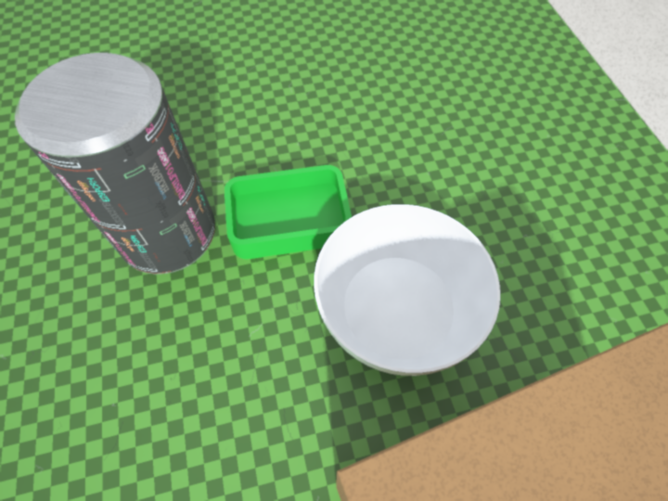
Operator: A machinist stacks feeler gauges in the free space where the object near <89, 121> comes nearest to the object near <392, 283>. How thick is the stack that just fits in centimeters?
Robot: 8.0 cm.
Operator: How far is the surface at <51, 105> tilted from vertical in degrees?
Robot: 90°.
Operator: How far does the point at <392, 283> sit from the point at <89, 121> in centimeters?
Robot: 18.6 cm.
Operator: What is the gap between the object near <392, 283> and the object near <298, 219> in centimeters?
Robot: 1.3 cm.
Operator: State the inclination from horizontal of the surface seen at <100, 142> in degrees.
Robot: 44°.
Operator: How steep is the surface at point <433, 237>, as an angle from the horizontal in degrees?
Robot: 66°.
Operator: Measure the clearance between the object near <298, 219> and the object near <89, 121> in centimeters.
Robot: 1.0 cm.
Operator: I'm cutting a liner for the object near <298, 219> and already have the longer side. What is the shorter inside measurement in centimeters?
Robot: 4.7 cm.
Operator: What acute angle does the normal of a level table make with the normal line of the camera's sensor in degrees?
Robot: 29°.
